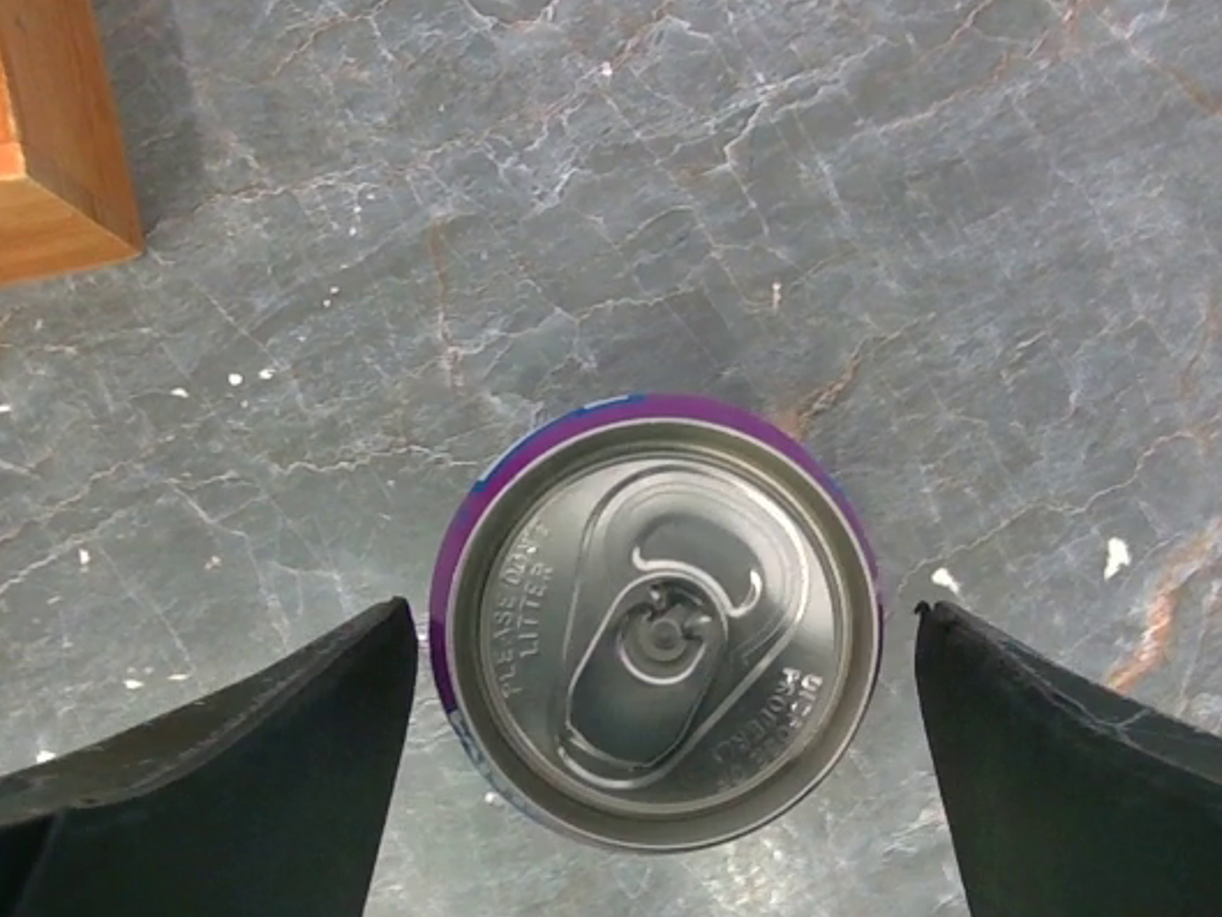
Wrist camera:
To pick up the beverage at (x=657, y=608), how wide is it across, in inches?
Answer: 2.2 inches.
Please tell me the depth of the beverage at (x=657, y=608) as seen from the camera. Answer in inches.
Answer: 4.4 inches.
